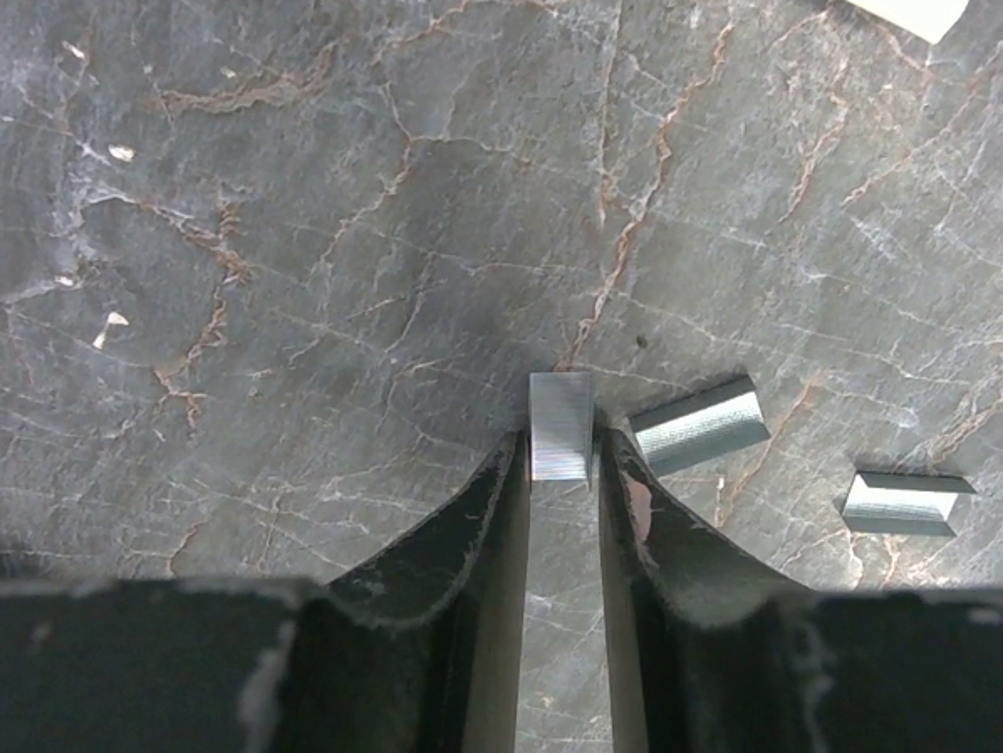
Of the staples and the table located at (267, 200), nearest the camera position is the table.
